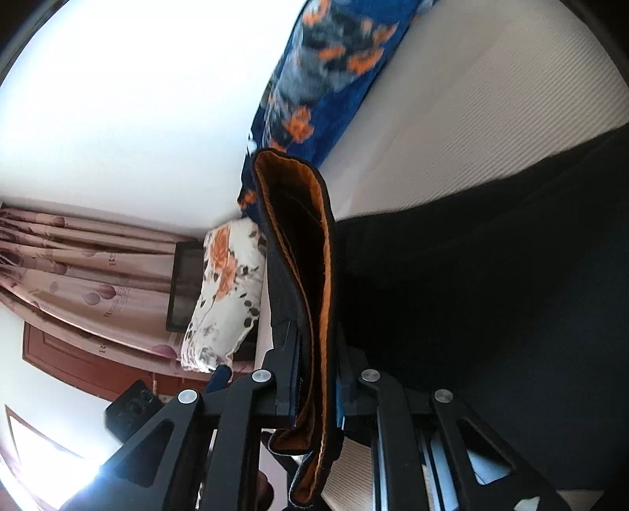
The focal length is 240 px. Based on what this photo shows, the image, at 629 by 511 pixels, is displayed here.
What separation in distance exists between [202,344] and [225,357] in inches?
3.44

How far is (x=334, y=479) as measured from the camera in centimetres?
18.4

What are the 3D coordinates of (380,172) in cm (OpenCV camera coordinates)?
(7.2, -10.5, 24.8)

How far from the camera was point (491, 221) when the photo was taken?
0.106m

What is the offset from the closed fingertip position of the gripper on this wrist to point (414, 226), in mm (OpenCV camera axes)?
(69, -66, 33)

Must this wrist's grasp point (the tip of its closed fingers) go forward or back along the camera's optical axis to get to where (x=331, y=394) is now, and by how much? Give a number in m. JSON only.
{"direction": "back", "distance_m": 0.044}

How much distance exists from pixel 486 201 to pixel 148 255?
1278 millimetres

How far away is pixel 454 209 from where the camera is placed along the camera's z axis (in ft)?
0.433

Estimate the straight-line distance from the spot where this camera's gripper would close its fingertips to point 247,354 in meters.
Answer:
0.809

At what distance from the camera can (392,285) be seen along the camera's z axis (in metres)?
0.170

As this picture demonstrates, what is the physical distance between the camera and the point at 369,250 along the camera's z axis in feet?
0.674

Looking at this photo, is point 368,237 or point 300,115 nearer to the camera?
point 368,237

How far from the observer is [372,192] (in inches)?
10.14

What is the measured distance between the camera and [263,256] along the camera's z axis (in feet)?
2.687

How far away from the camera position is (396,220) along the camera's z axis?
0.594 ft

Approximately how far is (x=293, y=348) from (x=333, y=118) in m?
0.403

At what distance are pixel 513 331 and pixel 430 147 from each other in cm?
16.1

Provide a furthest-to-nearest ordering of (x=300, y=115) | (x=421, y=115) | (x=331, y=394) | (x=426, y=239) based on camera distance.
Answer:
(x=300, y=115), (x=421, y=115), (x=426, y=239), (x=331, y=394)

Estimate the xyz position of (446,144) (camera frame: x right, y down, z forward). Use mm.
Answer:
(104, -98, 156)

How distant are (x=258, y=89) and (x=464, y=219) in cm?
58.0

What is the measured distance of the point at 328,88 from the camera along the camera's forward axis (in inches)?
12.45

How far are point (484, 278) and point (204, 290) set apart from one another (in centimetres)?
99.1

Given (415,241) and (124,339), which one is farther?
(124,339)

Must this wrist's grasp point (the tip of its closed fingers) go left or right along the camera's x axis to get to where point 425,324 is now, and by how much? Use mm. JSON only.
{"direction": "right", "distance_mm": 66}

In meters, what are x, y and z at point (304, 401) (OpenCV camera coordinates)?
(-0.004, 0.056, 0.093)

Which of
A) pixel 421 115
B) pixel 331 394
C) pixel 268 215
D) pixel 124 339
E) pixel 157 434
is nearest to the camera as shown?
pixel 157 434
